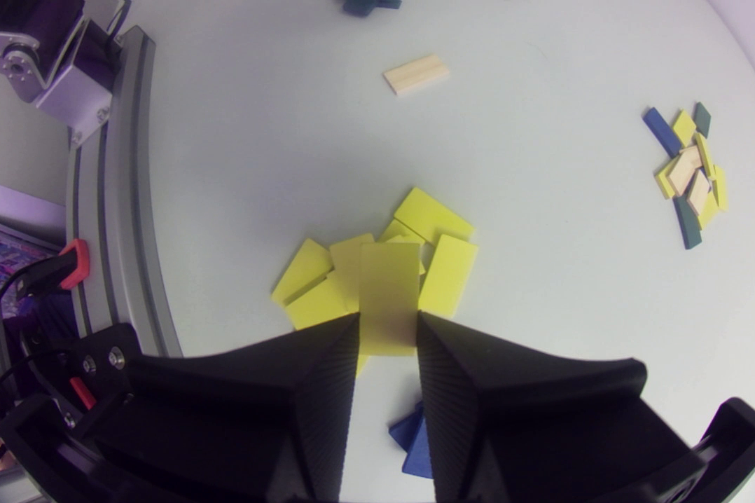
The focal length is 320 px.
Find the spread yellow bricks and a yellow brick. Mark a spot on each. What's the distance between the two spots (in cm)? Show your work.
Spread yellow bricks: at (446, 273), depth ≈ 16.6 cm
Yellow brick: at (389, 295), depth ≈ 13.3 cm
Difference in the image plane ≈ 3.0 cm
Depth difference = 16.6 - 13.3 = 3.3 cm
Total distance = sqrt(difference in the image plane^2 + depth difference^2) = sqrt(3.0^2 + 3.3^2) = 4.5 cm
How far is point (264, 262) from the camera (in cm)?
18.0
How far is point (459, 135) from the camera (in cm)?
18.7
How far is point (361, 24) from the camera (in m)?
0.204
